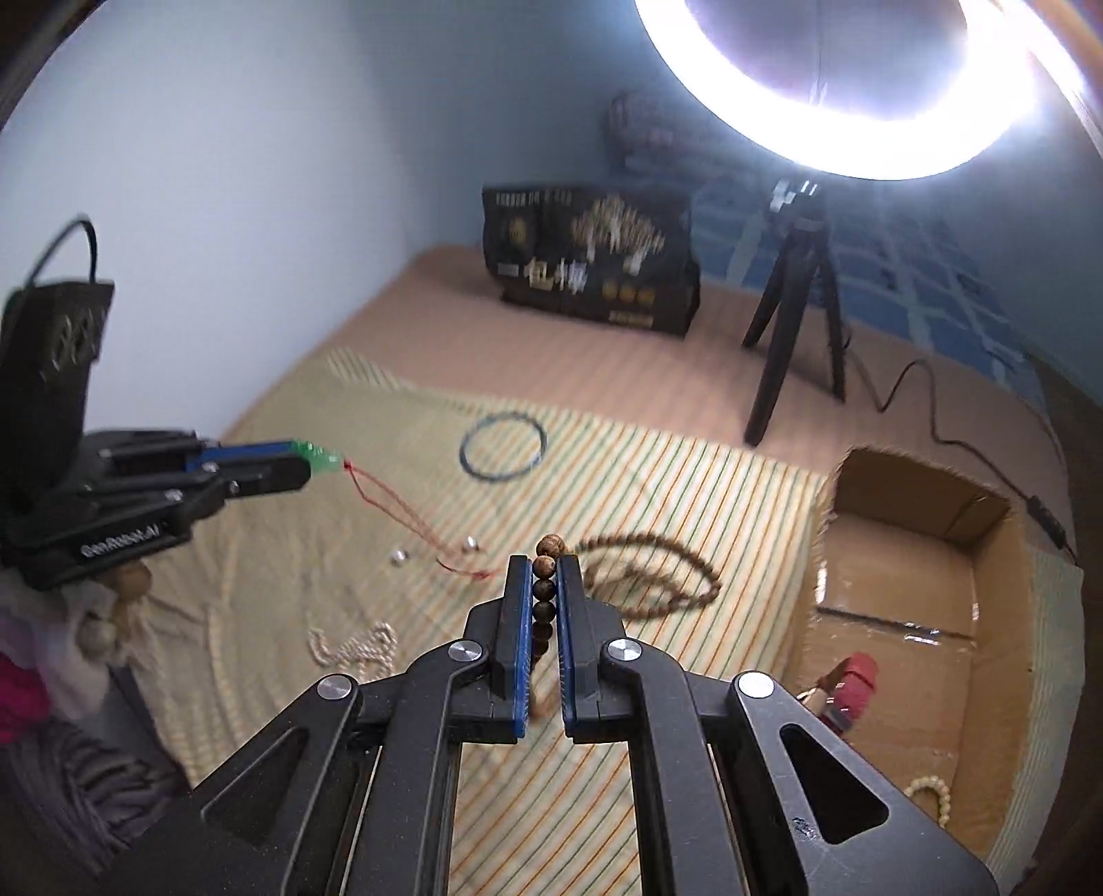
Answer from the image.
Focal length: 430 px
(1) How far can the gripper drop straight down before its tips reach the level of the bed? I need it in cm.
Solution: 13.4
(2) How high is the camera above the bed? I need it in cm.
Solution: 25.6
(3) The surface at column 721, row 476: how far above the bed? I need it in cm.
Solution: 0.0
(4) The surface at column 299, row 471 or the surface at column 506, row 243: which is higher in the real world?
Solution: surface at column 299, row 471
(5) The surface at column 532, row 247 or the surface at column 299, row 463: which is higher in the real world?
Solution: surface at column 299, row 463
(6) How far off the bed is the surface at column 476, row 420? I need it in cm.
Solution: 0.0
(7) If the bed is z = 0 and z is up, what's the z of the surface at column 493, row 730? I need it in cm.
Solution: 17.8
